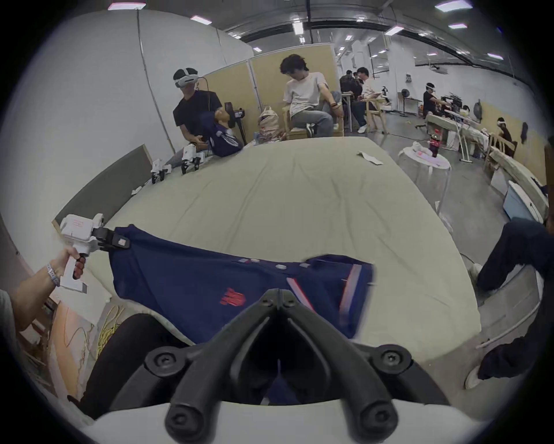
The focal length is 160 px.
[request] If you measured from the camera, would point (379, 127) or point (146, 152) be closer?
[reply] Point (146, 152), I think.
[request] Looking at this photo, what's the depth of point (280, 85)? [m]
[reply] Approximately 1.51 metres.
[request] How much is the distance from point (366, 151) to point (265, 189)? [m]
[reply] Roughly 0.57 metres.
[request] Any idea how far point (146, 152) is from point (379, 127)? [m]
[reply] It's about 3.86 metres.
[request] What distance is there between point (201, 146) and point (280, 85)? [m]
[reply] I get 1.20 metres.
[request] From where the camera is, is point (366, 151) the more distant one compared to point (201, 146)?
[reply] No
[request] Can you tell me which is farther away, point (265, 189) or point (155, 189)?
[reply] Point (155, 189) is the more distant one.
